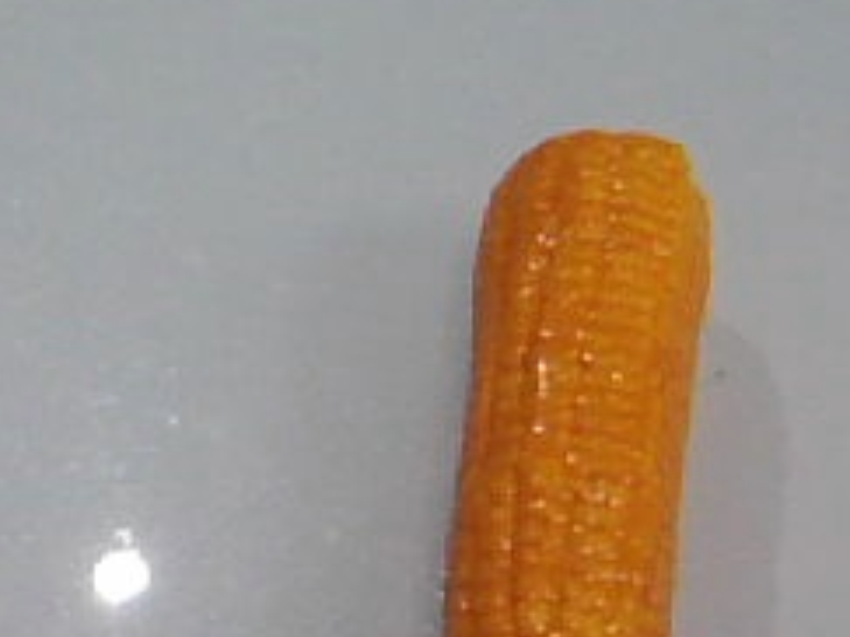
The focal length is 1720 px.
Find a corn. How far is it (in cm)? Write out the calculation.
Position in the image: (596, 222)
Opposite edges: (461, 464), (681, 485)
Span in pixels = √((681 - 461)² + (485 - 464)²) = 221 px
Actual span ≈ 3.8 cm
Depth = focal length · actual span / span in pixels = 1720 · 3.8 / 221 = 29.6 cm
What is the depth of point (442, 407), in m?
0.353
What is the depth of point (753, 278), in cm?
36.1
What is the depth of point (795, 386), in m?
0.344
